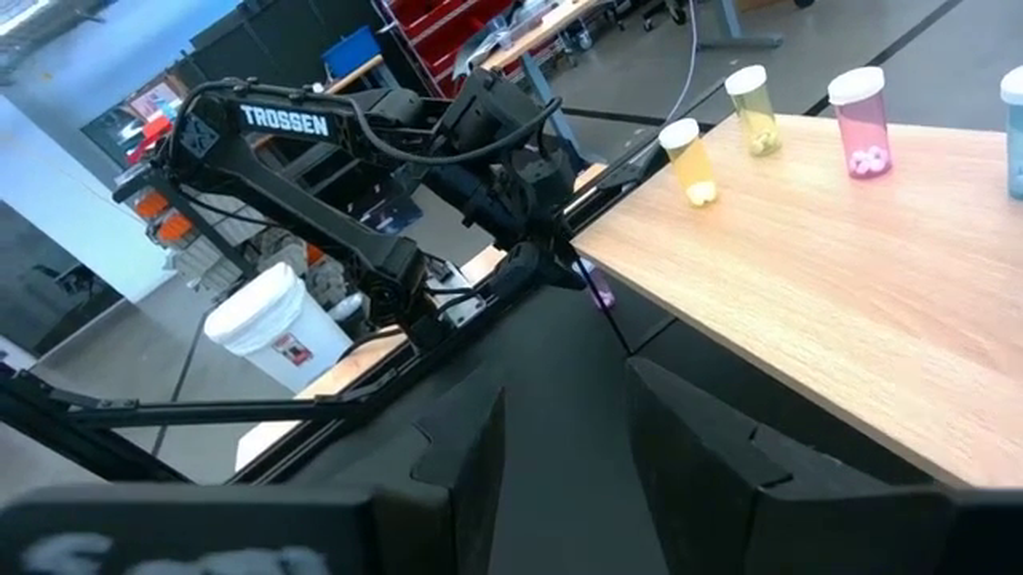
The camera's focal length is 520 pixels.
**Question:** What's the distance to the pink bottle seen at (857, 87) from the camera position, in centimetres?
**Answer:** Roughly 28.7 centimetres from the viewpoint.

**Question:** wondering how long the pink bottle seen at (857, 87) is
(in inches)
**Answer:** Roughly 2.6 inches.

